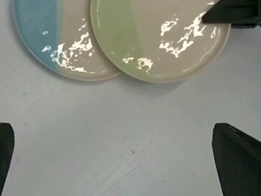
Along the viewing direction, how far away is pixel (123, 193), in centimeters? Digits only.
47
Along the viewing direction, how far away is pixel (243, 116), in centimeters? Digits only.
58
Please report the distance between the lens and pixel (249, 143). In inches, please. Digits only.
5
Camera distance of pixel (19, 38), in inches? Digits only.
18
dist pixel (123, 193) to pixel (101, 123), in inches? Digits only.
4
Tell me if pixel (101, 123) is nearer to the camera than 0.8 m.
Yes.
